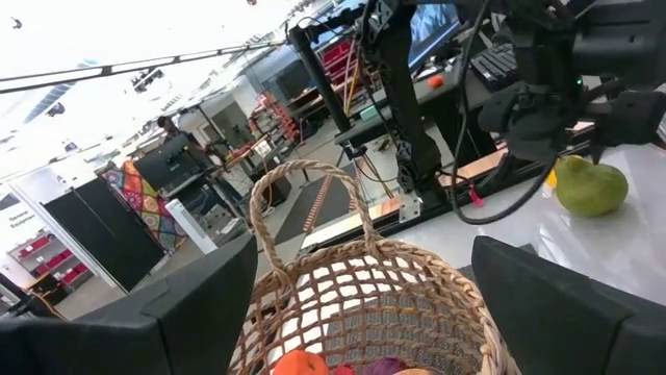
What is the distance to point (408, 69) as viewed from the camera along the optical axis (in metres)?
0.564

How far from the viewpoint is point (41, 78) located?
102.08 inches

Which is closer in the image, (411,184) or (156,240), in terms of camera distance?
(411,184)

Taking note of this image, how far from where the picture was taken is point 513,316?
8.6 cm

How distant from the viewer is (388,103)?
0.599m

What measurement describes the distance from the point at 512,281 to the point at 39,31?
14.415 ft

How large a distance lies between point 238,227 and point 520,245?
4223 mm

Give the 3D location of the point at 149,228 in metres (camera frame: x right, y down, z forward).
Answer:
(-2.693, 0.545, 4.829)

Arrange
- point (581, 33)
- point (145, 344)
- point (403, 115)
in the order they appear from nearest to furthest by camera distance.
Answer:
point (145, 344), point (581, 33), point (403, 115)

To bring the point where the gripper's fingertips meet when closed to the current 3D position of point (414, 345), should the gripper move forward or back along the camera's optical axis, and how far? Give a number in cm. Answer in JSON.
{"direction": "forward", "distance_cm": 27.1}

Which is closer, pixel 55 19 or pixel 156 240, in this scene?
pixel 55 19

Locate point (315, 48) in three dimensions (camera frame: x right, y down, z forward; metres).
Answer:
(-0.069, -0.484, 1.143)

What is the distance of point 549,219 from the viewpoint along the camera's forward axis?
52.0cm

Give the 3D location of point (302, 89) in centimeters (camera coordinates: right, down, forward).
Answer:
(-51.7, -155.1, 514.1)

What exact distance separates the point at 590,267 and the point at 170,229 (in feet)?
17.339

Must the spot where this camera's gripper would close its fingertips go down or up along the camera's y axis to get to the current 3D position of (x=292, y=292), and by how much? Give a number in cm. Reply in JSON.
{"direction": "down", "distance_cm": 9.8}

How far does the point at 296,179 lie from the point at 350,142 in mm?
3960

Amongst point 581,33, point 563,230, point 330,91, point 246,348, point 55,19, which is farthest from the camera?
point 55,19

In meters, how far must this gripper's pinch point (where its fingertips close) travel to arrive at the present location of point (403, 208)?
0.674

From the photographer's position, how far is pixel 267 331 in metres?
0.389

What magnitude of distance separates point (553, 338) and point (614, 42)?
13.05 inches

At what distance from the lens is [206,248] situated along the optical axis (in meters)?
3.970

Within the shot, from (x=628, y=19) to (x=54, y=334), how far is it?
0.399m

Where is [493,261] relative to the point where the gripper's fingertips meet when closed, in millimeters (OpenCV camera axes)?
(34, 1, -16)

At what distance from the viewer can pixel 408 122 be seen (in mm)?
610

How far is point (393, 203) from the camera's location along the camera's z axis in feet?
2.720

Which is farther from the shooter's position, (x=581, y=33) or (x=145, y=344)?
(x=581, y=33)
